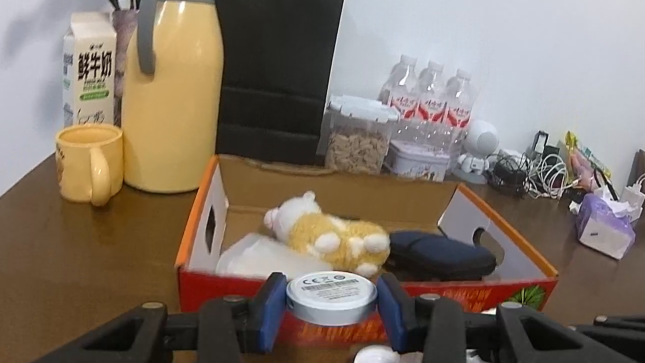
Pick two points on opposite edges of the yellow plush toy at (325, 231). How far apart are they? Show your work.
Real size ≈ 12.6 cm
Opposite edges: (277, 207), (384, 262)
Size in the image = sqrt((384 - 277)^2 + (262 - 207)^2) = 120 px
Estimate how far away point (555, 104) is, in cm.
81.6
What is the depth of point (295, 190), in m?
0.461
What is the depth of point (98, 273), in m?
0.297
